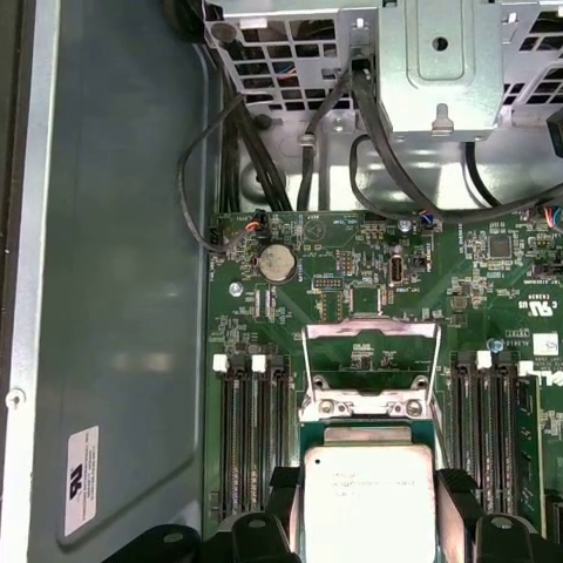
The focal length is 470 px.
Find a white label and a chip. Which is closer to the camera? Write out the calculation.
White label: pixel (81, 486), depth ≈ 14.6 cm
Chip: pixel (501, 246), depth ≈ 25.4 cm
Compare the depths: 14.6 < 25.4
Answer: white label
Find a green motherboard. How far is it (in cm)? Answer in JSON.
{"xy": [509, 286], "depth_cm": 25.2}
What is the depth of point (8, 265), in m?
0.113
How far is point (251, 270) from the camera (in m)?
0.262
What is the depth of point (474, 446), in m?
0.242
